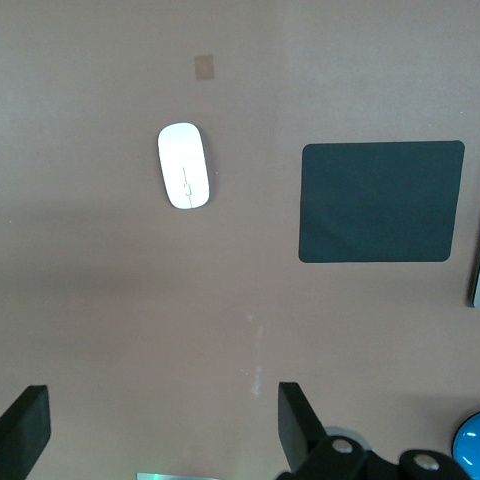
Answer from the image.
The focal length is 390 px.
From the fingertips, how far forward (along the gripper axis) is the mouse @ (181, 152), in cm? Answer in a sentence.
Projected onto the approach axis, the distance from the fingertips to the mouse @ (181, 152) comes to 36.1 centimeters.
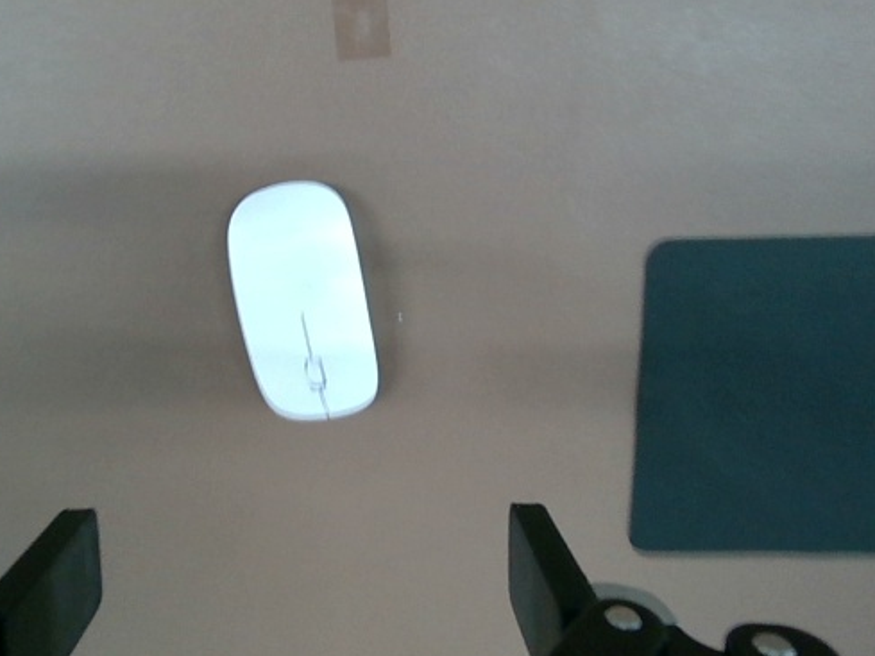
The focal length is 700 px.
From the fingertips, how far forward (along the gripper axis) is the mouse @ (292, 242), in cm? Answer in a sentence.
Projected onto the approach axis, the distance from the fingertips to the mouse @ (292, 242) comes to 16.1 centimeters.
